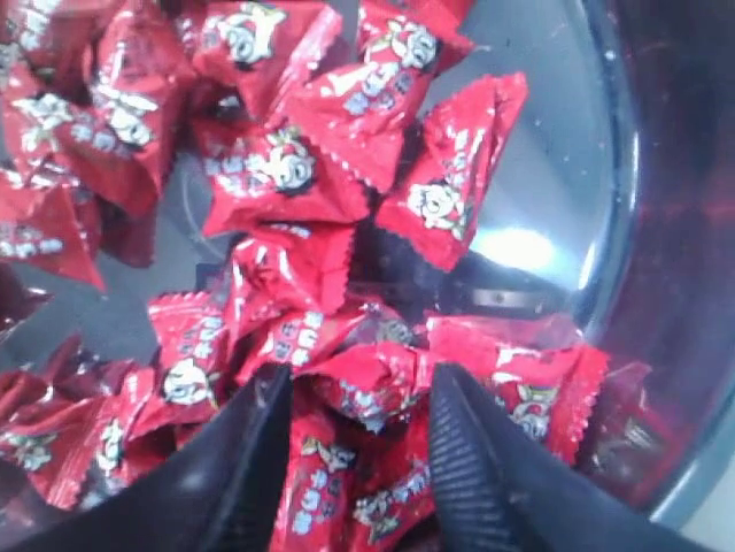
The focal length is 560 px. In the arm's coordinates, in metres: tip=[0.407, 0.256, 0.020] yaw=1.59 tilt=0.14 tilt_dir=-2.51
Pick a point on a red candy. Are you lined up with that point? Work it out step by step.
Red candy: at (368, 391)
Spot straight below the gripper: (365, 382)
Error right in the image ≈ 0.001 m
Error up in the image ≈ -0.003 m
Image right, in the arm's axes = (cos(yaw), sin(yaw)) = (cos(1.59), sin(1.59)) = (-0.019, 1.000)
Image up, in the arm's axes = (-sin(yaw), cos(yaw)) = (-1.000, -0.019)
Move = error right × image right + error up × image up = 0.001 × (-0.019, 1.000) + (-0.003) × (-1.000, -0.019) = (0.003, 0.001) m
Goal = tip + move = (0.407, 0.256) + (0.003, 0.001) = (0.410, 0.257) m
Distance to move = √(0.003² + 0.001²) = 0.003 m
Lined up (within 0.02 m)? 0.003 < 0.02, so yes
